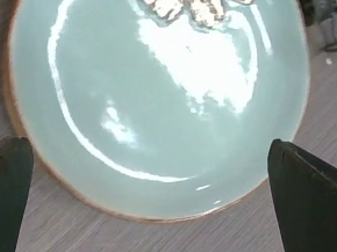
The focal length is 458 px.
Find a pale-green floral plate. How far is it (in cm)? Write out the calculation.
Pixel: (158, 61)
Edge pixels: (11, 18), (305, 102)
Span in the image = √((305 − 11)² + (102 − 18)²) = 306 px
Real span ≈ 19.7 cm
Depth = focal length × real span / span in the image = 458 × 19.7 / 306 = 29.5 cm
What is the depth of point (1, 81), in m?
0.279
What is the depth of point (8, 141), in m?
0.134
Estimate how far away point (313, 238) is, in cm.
10.8
